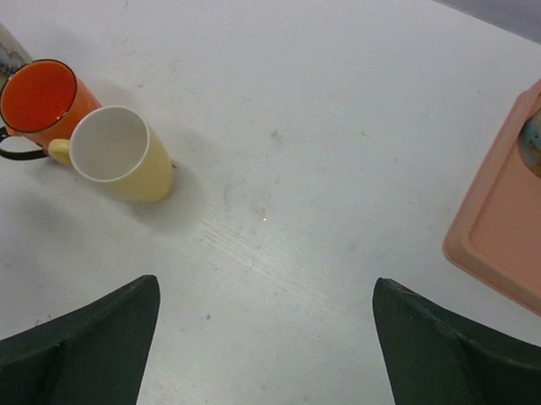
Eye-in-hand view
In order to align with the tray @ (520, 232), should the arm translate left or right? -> right
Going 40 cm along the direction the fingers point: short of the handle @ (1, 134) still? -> nope
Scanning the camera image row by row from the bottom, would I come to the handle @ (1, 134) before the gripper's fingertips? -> nope
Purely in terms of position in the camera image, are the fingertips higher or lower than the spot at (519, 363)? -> higher
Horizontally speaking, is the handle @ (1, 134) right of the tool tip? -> nope
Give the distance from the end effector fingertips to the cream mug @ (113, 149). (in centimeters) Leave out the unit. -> 33.8
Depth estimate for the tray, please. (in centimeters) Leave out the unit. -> 39.6
